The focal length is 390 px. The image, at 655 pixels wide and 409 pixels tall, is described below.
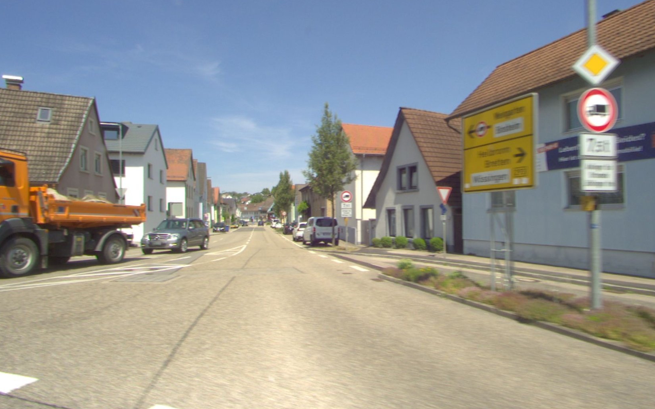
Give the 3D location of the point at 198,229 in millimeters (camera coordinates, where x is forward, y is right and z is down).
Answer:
(20162, -6529, 1255)

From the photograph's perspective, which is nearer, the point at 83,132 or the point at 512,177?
the point at 512,177

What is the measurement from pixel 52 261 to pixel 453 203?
53.2 feet

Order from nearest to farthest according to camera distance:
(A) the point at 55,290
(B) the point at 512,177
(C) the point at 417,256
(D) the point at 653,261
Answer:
(B) the point at 512,177 → (A) the point at 55,290 → (D) the point at 653,261 → (C) the point at 417,256

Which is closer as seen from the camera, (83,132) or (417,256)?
(417,256)

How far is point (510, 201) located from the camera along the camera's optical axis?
18064 millimetres

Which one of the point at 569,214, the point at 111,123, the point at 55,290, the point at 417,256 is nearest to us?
the point at 55,290

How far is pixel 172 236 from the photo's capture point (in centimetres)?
1786

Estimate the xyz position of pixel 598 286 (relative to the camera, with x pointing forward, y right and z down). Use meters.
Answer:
(10.54, 7.52, 2.19)

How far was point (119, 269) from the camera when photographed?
1138cm

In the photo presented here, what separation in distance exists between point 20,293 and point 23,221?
11.0 ft

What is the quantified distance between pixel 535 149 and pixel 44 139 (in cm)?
2380

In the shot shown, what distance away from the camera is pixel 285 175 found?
57099 millimetres

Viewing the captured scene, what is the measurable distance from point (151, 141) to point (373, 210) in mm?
20013

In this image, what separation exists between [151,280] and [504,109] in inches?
323

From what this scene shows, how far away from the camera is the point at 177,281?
9017 mm

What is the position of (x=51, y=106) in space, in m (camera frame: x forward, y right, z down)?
(22.74, -15.51, -5.28)

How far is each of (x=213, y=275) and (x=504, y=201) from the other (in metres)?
14.0

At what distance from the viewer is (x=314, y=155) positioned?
76.9 feet

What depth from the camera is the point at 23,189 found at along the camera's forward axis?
1004 cm

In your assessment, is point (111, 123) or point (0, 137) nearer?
point (0, 137)

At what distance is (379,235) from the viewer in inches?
986

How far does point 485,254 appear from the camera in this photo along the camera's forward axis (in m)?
16.8
